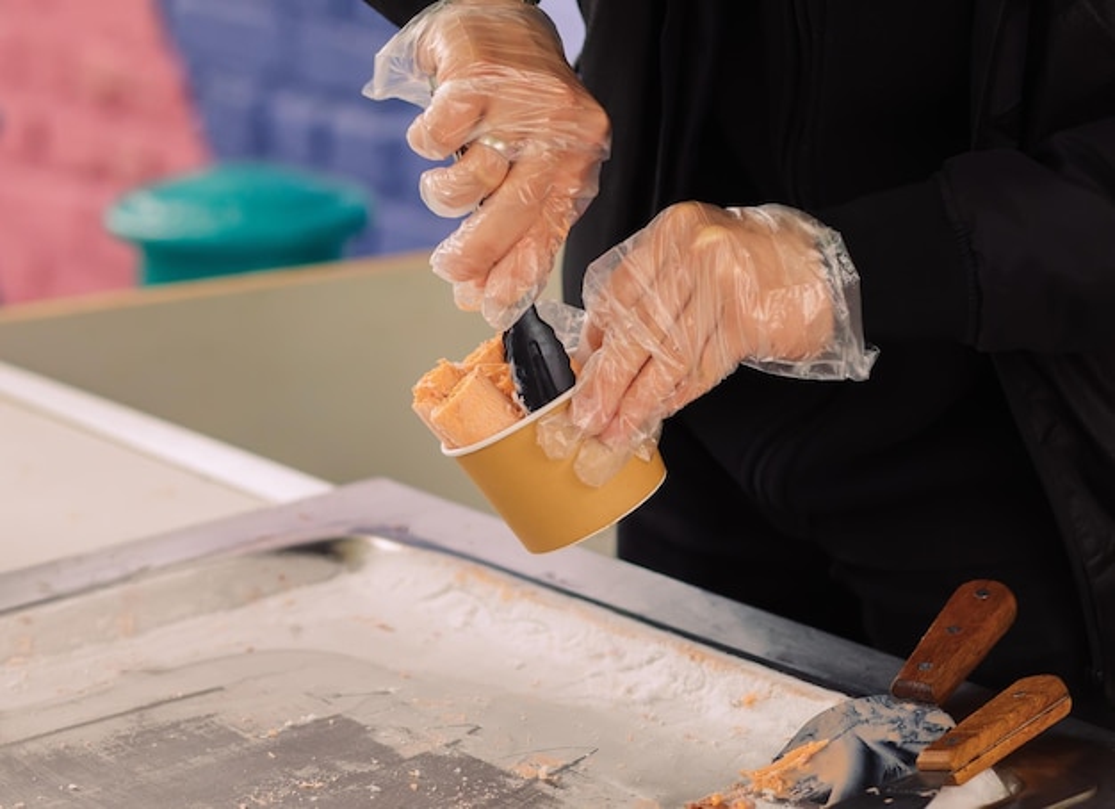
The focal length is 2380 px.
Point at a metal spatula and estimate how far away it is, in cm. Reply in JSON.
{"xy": [907, 702], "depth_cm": 126.8}
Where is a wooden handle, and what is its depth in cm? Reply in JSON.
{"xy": [998, 727], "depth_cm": 122.6}
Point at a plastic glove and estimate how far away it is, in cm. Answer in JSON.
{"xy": [704, 321], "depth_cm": 126.2}
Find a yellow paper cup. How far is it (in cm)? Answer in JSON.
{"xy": [553, 485], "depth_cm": 125.9}
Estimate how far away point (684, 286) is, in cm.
125.9
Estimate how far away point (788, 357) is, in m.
1.288
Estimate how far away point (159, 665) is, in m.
1.457
